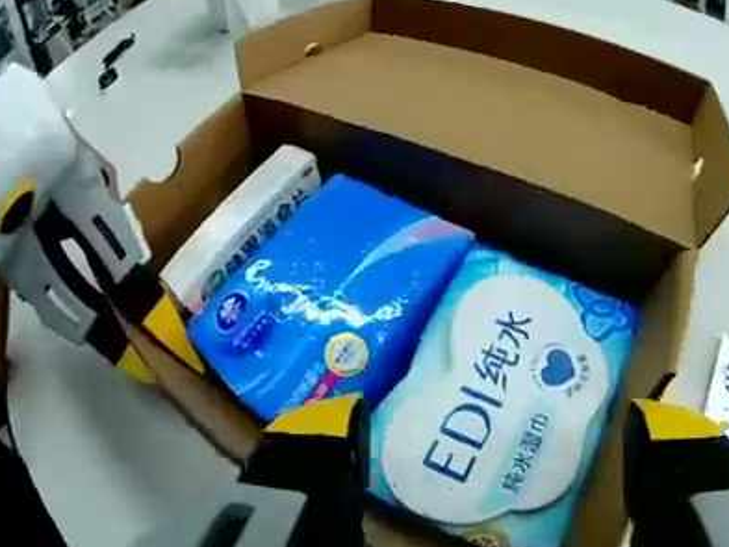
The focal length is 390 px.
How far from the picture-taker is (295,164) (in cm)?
23.7

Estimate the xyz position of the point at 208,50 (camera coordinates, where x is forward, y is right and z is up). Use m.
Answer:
(0.553, -0.294, 0.353)

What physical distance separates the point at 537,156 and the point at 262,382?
0.173 meters

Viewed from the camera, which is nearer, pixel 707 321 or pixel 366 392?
pixel 366 392

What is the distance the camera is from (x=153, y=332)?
7.58 inches

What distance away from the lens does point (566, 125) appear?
196 millimetres

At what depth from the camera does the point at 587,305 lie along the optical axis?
15.8 centimetres

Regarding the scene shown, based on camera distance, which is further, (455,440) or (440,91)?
(440,91)

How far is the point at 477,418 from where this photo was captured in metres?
0.142

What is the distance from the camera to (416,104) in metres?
0.217

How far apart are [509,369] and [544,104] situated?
0.170 meters

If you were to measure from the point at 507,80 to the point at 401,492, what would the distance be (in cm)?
25.7

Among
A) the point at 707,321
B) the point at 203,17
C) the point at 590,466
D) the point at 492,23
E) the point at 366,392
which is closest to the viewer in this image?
the point at 590,466

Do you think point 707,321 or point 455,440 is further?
point 707,321

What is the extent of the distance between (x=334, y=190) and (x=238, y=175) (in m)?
0.096

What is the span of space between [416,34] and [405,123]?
15.1 centimetres

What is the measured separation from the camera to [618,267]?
6.35 inches

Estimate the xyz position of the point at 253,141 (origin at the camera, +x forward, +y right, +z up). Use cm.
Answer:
(27.7, -8.9, 9.4)

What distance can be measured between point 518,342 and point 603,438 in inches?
2.20

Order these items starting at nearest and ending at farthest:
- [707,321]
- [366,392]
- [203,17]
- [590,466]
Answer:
[590,466] < [366,392] < [707,321] < [203,17]

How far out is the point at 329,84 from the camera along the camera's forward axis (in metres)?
0.245

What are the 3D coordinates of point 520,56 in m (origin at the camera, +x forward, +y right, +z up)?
(0.251, 0.113, 0.169)

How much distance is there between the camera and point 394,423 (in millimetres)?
149
